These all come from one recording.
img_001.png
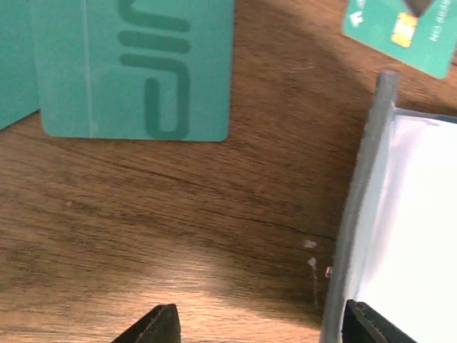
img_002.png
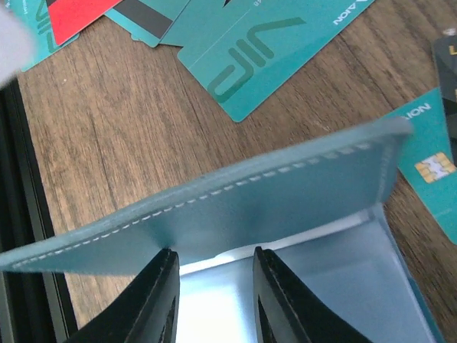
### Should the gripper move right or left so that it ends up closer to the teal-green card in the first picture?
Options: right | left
left

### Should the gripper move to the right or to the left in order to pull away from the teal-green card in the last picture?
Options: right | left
left

